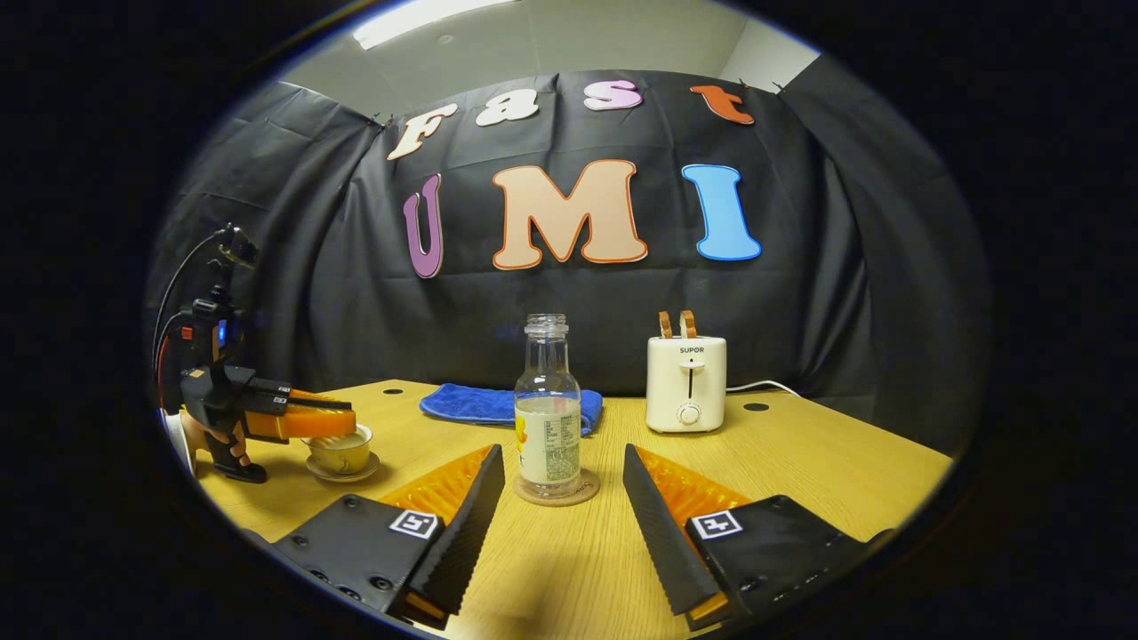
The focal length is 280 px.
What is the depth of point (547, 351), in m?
0.24
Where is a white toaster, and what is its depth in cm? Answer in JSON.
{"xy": [685, 382], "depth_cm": 37.8}
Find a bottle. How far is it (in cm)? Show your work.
Position in the image: (546, 417)
Edges: (515, 406), (580, 405)
Size in the image = √((580 - 515)² + (406 - 405)²) = 65 px
True size ≈ 5.5 cm
Distance from the camera = focal length × true size / size in the image = 280 × 5.5 / 65 = 23.7 cm
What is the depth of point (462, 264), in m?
0.70
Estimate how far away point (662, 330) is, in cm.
47.0
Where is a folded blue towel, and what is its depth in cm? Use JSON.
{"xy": [471, 402], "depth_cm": 48.8}
